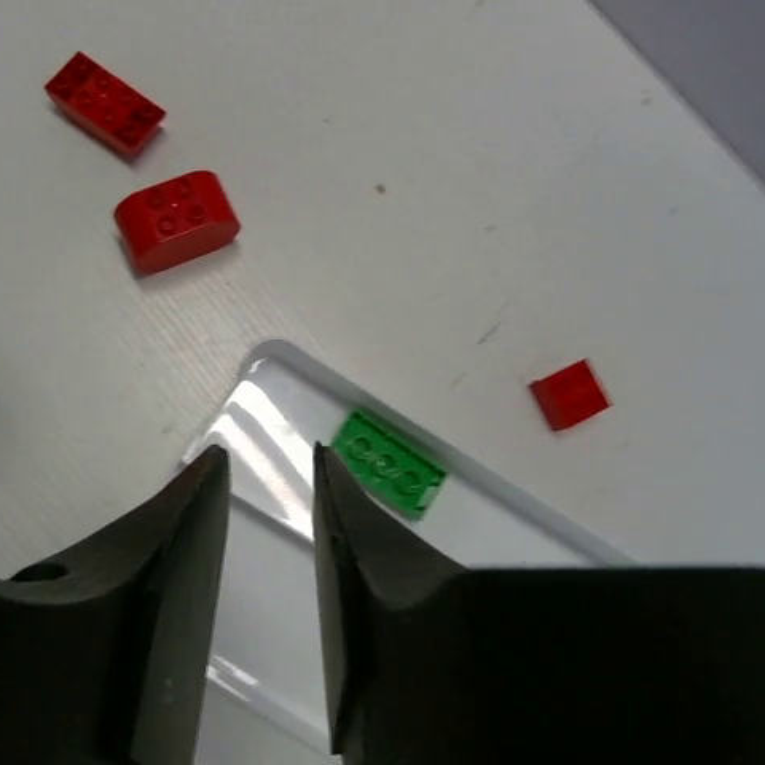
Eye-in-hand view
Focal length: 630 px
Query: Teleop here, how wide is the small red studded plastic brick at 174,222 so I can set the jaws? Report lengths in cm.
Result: 5.7 cm
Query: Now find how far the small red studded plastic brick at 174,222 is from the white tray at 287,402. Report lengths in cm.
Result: 11.4 cm
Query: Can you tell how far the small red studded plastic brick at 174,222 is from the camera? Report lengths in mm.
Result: 325 mm
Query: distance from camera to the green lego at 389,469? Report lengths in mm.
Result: 345 mm
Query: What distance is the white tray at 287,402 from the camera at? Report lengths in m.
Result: 0.353 m
